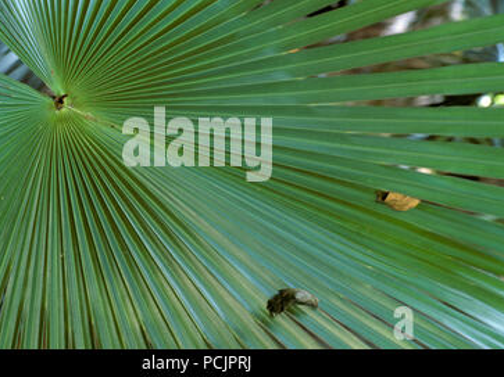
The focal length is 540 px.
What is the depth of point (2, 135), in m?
0.69
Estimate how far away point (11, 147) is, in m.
0.69
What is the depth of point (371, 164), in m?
0.61
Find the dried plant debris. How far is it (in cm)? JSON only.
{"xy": [290, 300], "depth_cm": 61.7}
